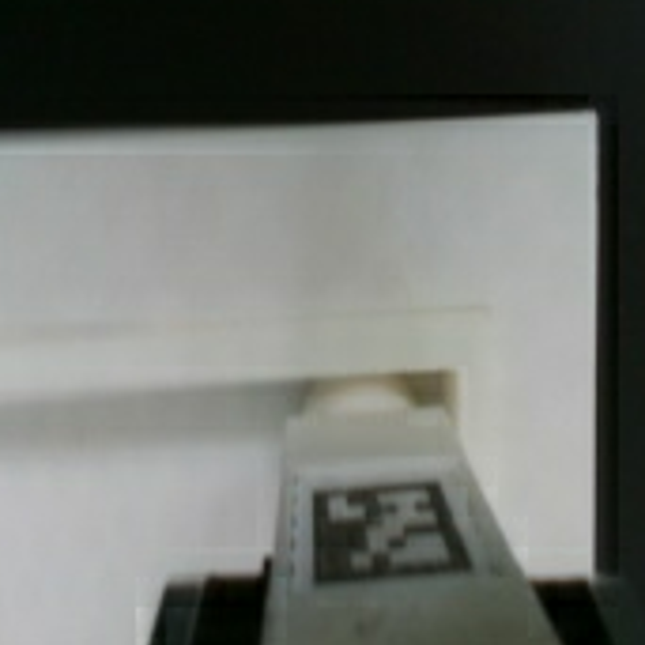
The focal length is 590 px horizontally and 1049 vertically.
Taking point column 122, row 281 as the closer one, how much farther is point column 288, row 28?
Depth difference is 2.1 cm.

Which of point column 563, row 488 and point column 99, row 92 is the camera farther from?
My answer is point column 99, row 92.

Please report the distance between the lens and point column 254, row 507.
Close to 14.6 cm.

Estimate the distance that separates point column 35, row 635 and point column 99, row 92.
They're about 7.6 cm apart.

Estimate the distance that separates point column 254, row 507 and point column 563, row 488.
Close to 7.1 cm.

